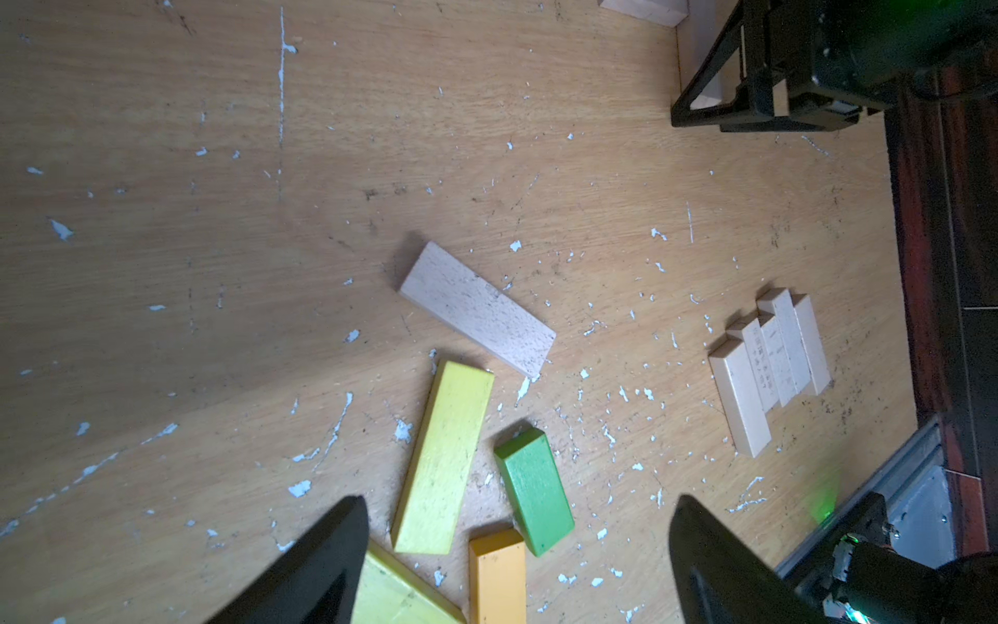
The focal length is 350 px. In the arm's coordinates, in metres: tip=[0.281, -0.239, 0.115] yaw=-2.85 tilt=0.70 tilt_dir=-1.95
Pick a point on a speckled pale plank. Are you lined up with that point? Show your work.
Speckled pale plank: pixel (479, 308)
Spot straight below the gripper: (425, 433)
Gap right in the image: about 0.027 m
Gap up in the image: about 0.060 m
Image right, in the arm's axes = (cos(yaw), sin(yaw)) = (cos(-2.85), sin(-2.85)) = (-0.958, -0.287)
Image up, in the arm's axes = (-sin(yaw), cos(yaw)) = (0.287, -0.958)
Move = gap right * image right + gap up * image up = 0.027 * (-0.958, -0.287) + 0.060 * (0.287, -0.958) = (-0.009, -0.065) m
Target = tip + move = (0.281, -0.239) + (-0.009, -0.065) = (0.272, -0.304) m
Length of the move = sqrt((-0.009)^2 + (-0.065)^2) = 0.066 m
Lined up (within 0.02 m)? 0.066 >= 0.02, so no
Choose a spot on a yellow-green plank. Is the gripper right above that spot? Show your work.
Yellow-green plank: pixel (443, 458)
Spot straight below the gripper: (425, 433)
Gap right in the image: about 0.009 m
Gap up in the image: about -0.013 m
Image right, in the arm's axes = (cos(yaw), sin(yaw)) = (cos(-2.85), sin(-2.85)) = (-0.958, -0.287)
Image up, in the arm's axes = (-sin(yaw), cos(yaw)) = (0.287, -0.958)
Move = gap right * image right + gap up * image up = 0.009 * (-0.958, -0.287) + (-0.013) * (0.287, -0.958) = (-0.012, 0.010) m
Target = tip + move = (0.281, -0.239) + (-0.012, 0.010) = (0.269, -0.229) m
Length of the move = sqrt((-0.012)^2 + 0.010^2) = 0.016 m
Lined up (within 0.02 m)? 0.016 < 0.02, so yes
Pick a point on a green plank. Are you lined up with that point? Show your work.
Green plank: pixel (534, 492)
Spot straight below the gripper: (425, 433)
Gap right in the image: about 0.063 m
Gap up in the image: about -0.039 m
Image right, in the arm's axes = (cos(yaw), sin(yaw)) = (cos(-2.85), sin(-2.85)) = (-0.958, -0.287)
Image up, in the arm's axes = (-sin(yaw), cos(yaw)) = (0.287, -0.958)
Move = gap right * image right + gap up * image up = 0.063 * (-0.958, -0.287) + (-0.039) * (0.287, -0.958) = (-0.072, 0.019) m
Target = tip + move = (0.281, -0.239) + (-0.072, 0.019) = (0.209, -0.220) m
Length of the move = sqrt((-0.072)^2 + 0.019^2) = 0.074 m
Lined up (within 0.02 m)? 0.074 >= 0.02, so no
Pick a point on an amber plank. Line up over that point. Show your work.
Amber plank: pixel (497, 578)
Spot straight below the gripper: (425, 433)
Gap right in the image: about 0.040 m
Gap up in the image: about -0.078 m
Image right, in the arm's axes = (cos(yaw), sin(yaw)) = (cos(-2.85), sin(-2.85)) = (-0.958, -0.287)
Image up, in the arm's axes = (-sin(yaw), cos(yaw)) = (0.287, -0.958)
Move = gap right * image right + gap up * image up = 0.040 * (-0.958, -0.287) + (-0.078) * (0.287, -0.958) = (-0.061, 0.063) m
Target = tip + move = (0.281, -0.239) + (-0.061, 0.063) = (0.220, -0.176) m
Length of the move = sqrt((-0.061)^2 + 0.063^2) = 0.088 m
Lined up before moving (within 0.02 m)? 0.088 >= 0.02, so no
